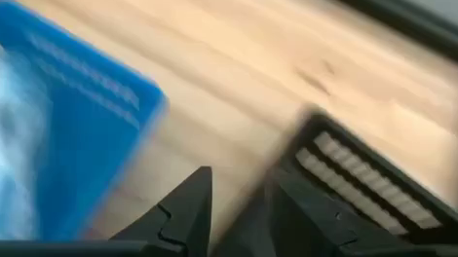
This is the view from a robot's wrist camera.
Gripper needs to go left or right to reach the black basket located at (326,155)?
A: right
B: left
A
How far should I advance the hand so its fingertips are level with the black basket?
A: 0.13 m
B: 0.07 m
B
